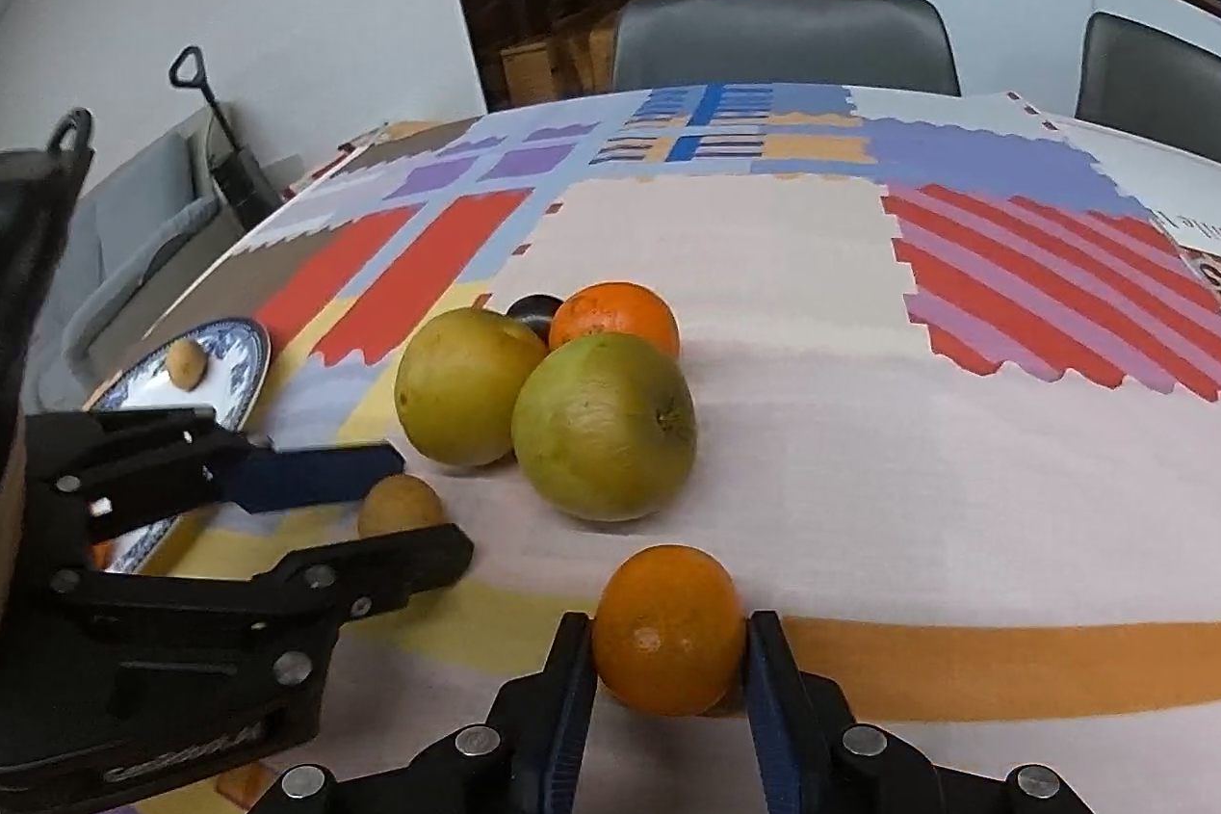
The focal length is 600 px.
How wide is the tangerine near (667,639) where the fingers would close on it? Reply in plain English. Best guess: 29 mm.
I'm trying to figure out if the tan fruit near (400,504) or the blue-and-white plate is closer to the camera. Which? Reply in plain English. The nearer one is the tan fruit.
